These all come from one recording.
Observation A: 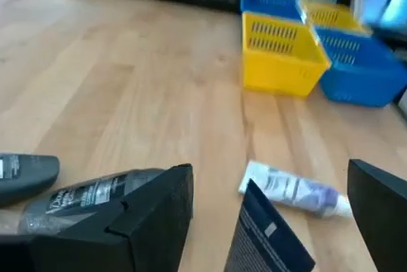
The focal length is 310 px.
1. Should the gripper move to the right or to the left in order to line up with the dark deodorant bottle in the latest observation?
left
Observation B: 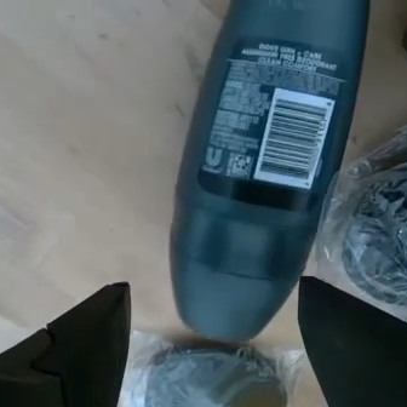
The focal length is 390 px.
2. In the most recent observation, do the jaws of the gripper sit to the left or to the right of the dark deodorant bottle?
left
